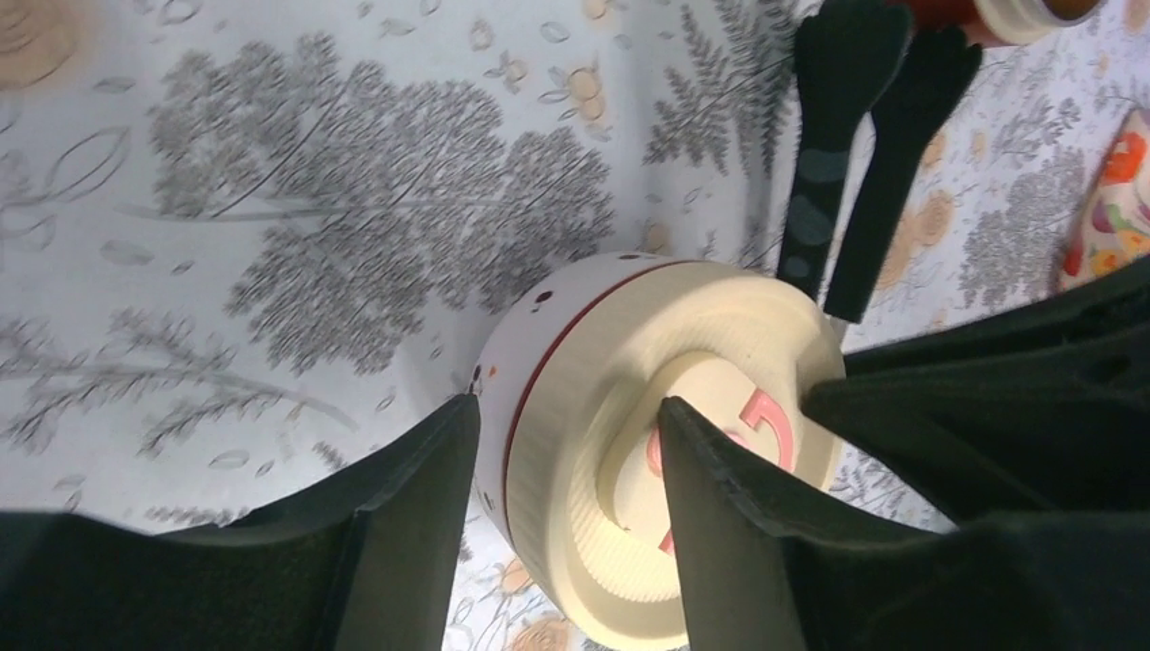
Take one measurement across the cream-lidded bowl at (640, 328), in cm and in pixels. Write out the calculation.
Physical span ≈ 10.0 cm
Edge pixels: (522, 559), (775, 281)
Span in the image = √((775 − 522)² + (559 − 281)²) = 376 px
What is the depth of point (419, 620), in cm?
9.4
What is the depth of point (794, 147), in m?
0.24
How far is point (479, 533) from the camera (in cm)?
20.7
